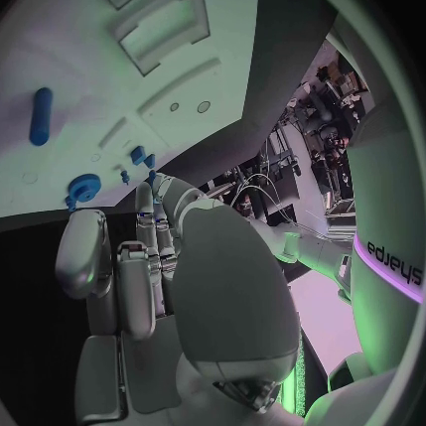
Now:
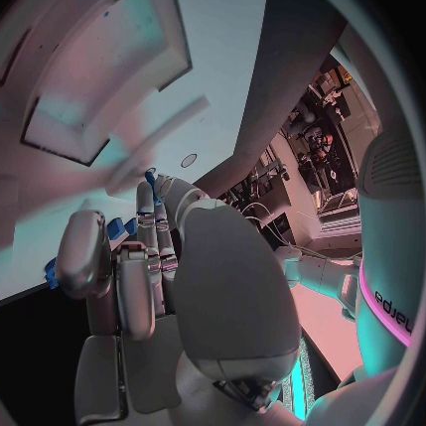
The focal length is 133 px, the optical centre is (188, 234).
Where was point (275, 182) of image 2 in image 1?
[285, 172]
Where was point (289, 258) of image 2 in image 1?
[289, 232]
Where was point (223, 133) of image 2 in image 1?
[232, 93]
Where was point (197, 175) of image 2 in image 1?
[210, 130]
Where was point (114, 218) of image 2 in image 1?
[138, 147]
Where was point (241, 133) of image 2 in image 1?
[249, 99]
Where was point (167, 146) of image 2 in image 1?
[189, 88]
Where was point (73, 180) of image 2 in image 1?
[120, 95]
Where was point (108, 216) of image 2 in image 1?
[134, 143]
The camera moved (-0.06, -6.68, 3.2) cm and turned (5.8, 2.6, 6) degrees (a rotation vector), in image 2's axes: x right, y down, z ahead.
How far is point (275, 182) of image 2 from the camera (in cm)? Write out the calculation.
Match in image 1: (285, 172)
Lens distortion: too large to triangulate
Depth by eye ≈ 125.0 cm
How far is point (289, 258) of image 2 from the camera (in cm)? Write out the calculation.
Match in image 1: (289, 232)
Lens distortion: too large to triangulate
Depth by eye ≈ 37.9 cm
